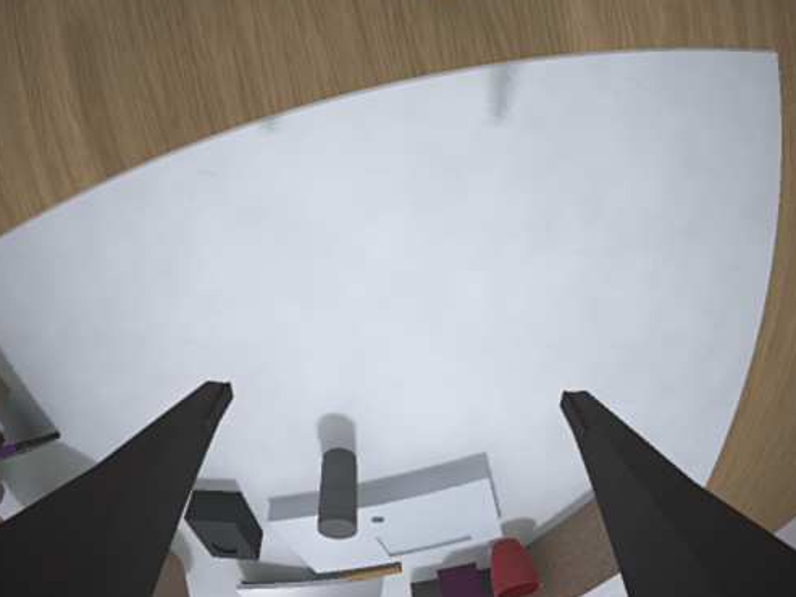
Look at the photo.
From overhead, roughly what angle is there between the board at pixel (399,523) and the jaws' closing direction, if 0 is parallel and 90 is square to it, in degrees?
17°.
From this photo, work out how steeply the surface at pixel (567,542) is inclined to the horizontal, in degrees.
90°.
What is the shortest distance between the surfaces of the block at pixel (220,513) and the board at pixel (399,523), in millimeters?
20 millimeters.
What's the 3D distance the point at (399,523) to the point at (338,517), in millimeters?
97 millimeters.
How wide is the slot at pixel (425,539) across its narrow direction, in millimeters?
42 millimeters.
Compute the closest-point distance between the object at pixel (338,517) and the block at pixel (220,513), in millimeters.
85 millimeters.
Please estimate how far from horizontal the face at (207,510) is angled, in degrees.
90°.
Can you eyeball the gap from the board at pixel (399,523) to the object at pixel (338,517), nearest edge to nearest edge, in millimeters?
28 millimeters.
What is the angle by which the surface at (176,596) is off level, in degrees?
70°.
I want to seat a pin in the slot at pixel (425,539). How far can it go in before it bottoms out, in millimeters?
4 millimeters.
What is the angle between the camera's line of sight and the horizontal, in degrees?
63°.
